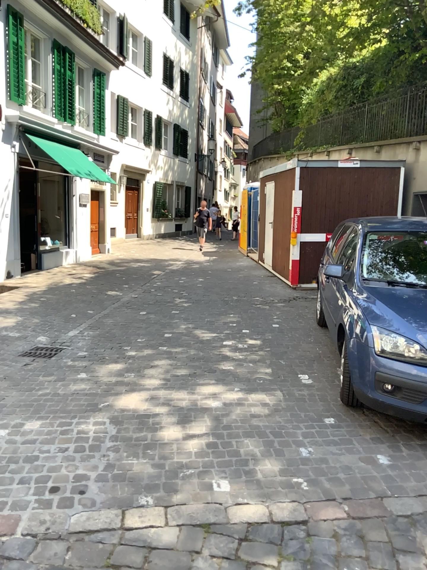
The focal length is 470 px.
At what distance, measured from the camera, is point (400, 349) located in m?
3.25

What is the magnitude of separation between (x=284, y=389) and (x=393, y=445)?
1.10 meters

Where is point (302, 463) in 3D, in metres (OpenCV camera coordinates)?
(0.54, 1.10, 2.91)

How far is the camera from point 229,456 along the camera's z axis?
295 centimetres

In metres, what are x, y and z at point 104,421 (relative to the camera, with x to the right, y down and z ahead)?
(-0.79, 0.99, 3.40)

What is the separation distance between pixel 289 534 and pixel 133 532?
2.45ft

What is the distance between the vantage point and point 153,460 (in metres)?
2.88

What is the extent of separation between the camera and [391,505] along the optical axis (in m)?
2.53

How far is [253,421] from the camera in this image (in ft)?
11.3

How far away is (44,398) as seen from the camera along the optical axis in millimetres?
3785

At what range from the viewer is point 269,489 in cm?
263

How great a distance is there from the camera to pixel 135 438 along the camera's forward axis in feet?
10.3

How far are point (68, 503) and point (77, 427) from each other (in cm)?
86

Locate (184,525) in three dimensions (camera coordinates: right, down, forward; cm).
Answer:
(-15, 118, 232)

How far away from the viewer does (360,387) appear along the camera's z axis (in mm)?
3285
